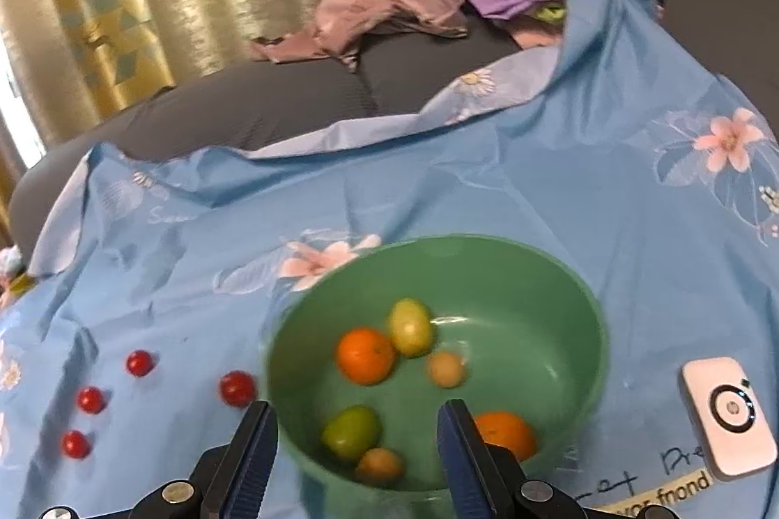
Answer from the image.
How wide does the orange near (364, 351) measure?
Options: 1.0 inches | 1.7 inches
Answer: 1.7 inches
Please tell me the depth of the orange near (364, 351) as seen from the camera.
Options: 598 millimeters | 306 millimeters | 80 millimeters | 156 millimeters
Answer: 306 millimeters
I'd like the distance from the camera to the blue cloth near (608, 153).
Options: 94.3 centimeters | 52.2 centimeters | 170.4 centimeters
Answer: 52.2 centimeters
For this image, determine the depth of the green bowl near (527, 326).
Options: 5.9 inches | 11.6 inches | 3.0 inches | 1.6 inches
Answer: 11.6 inches
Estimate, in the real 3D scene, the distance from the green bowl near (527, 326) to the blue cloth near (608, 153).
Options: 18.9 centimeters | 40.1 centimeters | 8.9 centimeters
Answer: 40.1 centimeters
